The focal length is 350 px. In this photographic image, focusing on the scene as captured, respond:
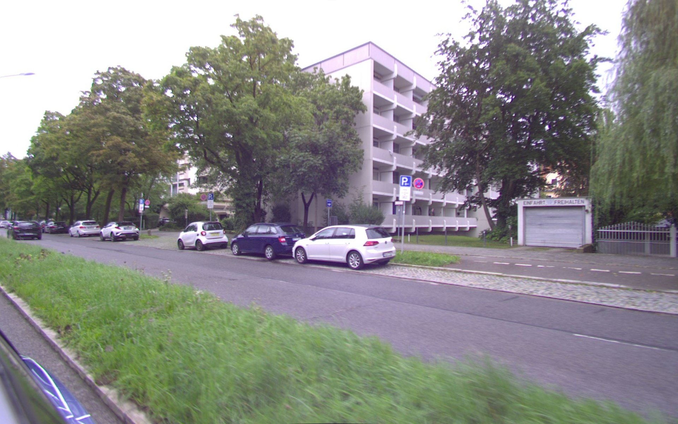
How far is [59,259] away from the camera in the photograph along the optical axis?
32.8 ft

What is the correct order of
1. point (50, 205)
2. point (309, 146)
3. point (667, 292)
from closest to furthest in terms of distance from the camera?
point (667, 292) → point (309, 146) → point (50, 205)

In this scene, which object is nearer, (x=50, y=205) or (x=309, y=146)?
(x=309, y=146)

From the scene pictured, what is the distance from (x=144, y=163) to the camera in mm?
31679

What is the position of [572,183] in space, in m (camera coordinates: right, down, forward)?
(39.47, -4.39, 58.12)

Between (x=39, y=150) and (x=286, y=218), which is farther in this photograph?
(x=39, y=150)

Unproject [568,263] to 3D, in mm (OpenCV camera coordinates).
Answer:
(7883, 1721, 11826)

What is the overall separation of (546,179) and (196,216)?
35427 millimetres

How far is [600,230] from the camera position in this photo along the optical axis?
18139mm

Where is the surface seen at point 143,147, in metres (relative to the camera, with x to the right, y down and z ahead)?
(-18.83, -6.04, 34.86)

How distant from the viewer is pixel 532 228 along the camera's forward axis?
66.6ft

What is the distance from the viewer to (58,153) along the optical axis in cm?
3382

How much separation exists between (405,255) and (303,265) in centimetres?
385

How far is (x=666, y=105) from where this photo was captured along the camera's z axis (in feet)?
38.3

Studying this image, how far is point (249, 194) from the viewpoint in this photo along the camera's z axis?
836 inches

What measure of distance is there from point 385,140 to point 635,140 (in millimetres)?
19849

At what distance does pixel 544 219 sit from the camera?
19.9 meters

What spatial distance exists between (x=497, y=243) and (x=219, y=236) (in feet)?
53.7

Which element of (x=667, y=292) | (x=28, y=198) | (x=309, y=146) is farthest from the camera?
(x=28, y=198)

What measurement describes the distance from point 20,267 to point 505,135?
21.5 meters

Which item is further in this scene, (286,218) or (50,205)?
(50,205)

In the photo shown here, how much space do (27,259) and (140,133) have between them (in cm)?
2772

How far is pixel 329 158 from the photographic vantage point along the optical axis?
16184 mm
